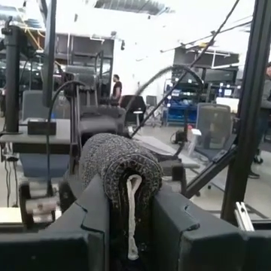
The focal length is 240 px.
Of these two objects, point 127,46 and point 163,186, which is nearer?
point 163,186

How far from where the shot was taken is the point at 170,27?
518.5 centimetres

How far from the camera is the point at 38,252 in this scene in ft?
0.11

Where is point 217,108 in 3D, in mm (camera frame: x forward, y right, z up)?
(3469, 1081, 359)

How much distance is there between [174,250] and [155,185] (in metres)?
0.02

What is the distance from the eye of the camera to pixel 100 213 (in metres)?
0.07

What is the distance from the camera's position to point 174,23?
5.12m

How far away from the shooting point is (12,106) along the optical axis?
2.819 feet

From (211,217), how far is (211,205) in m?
2.82

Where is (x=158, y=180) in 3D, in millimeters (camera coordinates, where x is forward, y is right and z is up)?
(86, 8, -16)

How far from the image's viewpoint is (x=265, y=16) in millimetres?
533

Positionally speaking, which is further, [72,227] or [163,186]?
[163,186]

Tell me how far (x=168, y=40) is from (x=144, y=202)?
5.58 meters

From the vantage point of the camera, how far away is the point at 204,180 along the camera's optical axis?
564 mm

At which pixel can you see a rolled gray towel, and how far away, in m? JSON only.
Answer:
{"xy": [120, 169], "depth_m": 0.083}

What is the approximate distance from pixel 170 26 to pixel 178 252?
564.7 centimetres

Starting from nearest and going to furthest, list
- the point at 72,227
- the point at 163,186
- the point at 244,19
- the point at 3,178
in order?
the point at 72,227 → the point at 163,186 → the point at 3,178 → the point at 244,19

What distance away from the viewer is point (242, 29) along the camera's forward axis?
16.523 ft
